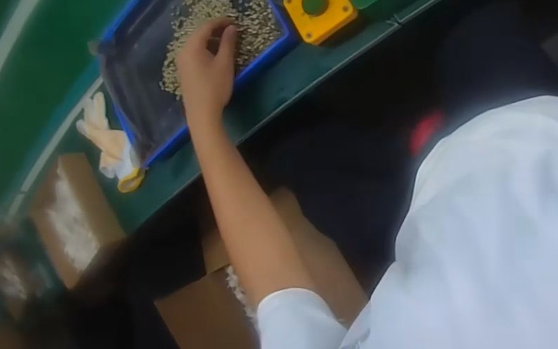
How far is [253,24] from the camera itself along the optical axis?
1.784 ft

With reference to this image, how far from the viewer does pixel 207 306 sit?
1025 millimetres

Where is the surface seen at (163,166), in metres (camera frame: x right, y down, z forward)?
(-0.188, -0.009, 0.672)

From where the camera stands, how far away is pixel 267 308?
1.522ft

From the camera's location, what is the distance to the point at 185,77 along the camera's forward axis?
0.523 meters

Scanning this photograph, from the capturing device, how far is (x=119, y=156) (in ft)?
2.287

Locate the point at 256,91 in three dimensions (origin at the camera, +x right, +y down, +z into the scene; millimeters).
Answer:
(-31, -105, 554)

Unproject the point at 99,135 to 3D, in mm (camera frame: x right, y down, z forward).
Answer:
(-324, -56, 709)

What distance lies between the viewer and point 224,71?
0.515 m

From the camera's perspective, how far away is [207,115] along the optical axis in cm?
51.4

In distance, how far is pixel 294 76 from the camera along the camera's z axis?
0.535 metres

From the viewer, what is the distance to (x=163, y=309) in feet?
3.174

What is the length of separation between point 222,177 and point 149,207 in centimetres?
25.5
